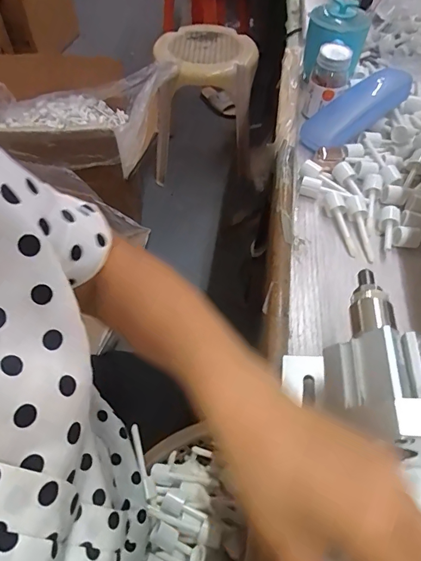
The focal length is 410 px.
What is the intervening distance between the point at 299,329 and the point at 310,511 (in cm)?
20.0

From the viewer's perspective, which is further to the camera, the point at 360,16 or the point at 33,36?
the point at 33,36

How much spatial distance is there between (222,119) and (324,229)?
1520 mm

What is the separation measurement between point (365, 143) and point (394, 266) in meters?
0.172

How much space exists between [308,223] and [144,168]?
1.197 metres

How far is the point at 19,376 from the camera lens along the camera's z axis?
202 mm

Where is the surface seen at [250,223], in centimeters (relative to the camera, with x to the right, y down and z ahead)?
(13.8, -19.6, 140.4)

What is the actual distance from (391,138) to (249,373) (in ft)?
1.333

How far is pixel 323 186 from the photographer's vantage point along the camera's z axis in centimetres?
45.2

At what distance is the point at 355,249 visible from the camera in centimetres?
40.7

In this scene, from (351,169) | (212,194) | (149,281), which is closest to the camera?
(149,281)

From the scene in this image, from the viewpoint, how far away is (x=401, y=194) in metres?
0.443

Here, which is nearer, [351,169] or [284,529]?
[284,529]

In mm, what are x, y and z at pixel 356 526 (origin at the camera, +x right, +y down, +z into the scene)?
(58, 97, 161)

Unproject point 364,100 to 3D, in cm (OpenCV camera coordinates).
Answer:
(19.1, -22.3, 50.6)

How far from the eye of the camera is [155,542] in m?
0.395

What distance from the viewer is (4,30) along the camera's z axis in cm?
185.0

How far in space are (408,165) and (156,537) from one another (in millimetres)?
479

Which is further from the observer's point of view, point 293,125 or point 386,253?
point 293,125

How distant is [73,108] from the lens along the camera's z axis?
1166 mm

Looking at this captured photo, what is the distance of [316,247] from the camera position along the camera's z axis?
1.360 ft

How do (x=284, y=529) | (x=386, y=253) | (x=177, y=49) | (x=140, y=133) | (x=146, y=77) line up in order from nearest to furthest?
(x=284, y=529) → (x=386, y=253) → (x=140, y=133) → (x=146, y=77) → (x=177, y=49)

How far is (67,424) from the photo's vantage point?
0.215m
